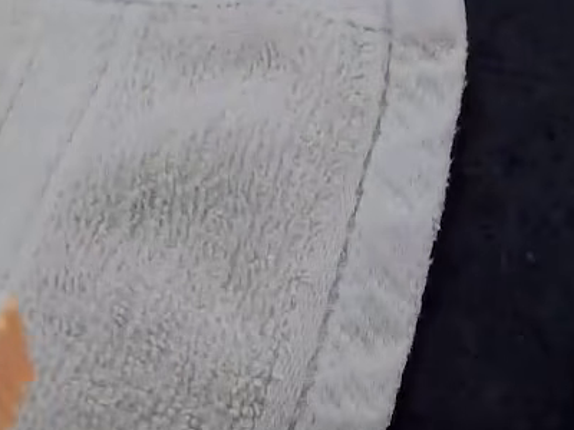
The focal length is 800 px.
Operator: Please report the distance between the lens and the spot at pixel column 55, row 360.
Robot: Approximately 12.8 centimeters.
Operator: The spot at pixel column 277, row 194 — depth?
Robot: Somewhere near 13.4 centimeters.
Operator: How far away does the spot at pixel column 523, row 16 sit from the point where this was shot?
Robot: 14.3 centimeters, roughly.
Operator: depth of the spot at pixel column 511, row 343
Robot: Depth: 11.8 centimeters.
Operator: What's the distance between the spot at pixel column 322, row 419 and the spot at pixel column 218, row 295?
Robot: It's about 2.7 centimeters.
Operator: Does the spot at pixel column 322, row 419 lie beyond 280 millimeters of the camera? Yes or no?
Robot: no
